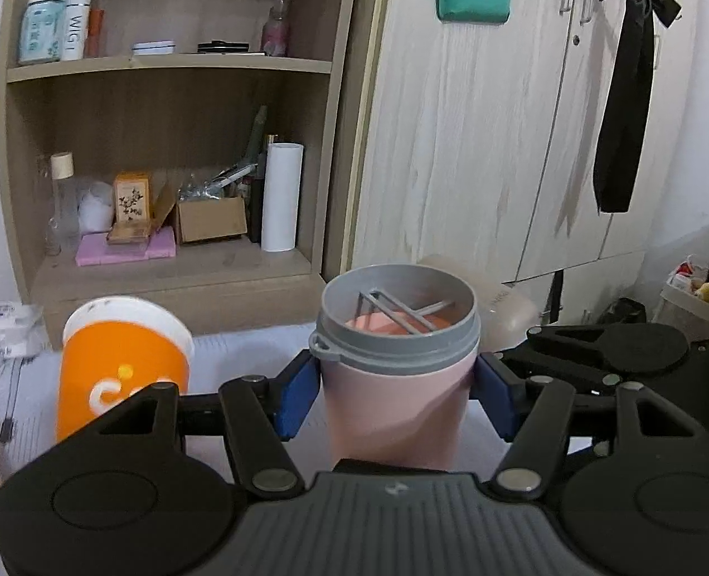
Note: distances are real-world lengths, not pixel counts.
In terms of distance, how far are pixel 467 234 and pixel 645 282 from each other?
0.98 m

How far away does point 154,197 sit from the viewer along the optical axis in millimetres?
731

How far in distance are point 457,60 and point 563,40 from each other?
0.26 m

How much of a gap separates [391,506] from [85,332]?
0.21 meters

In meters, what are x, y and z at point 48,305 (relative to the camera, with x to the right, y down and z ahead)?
(-0.443, 0.032, 0.479)

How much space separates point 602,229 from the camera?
0.93 m

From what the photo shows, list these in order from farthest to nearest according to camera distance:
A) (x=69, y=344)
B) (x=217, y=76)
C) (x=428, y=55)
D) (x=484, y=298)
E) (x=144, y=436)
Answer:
(x=217, y=76) > (x=428, y=55) > (x=484, y=298) > (x=69, y=344) > (x=144, y=436)

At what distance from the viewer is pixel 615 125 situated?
24.51 inches

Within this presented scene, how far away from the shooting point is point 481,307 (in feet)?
0.98

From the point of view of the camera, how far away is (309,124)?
2.001 feet

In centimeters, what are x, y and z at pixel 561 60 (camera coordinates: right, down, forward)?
(36.6, -41.0, 60.2)

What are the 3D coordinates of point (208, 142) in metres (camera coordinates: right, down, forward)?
(-0.291, -0.280, 0.747)

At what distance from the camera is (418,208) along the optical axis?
62.6 centimetres

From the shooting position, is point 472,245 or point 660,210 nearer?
point 472,245

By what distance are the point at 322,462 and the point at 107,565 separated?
0.687 ft

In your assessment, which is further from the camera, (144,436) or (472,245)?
(472,245)

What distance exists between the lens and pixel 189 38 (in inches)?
24.89

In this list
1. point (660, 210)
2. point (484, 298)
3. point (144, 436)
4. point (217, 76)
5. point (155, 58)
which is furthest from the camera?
point (660, 210)

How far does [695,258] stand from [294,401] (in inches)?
51.09

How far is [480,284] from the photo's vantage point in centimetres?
31.4

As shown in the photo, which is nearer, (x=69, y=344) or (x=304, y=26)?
(x=69, y=344)

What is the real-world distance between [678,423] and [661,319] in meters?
1.07

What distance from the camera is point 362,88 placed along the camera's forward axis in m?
0.51
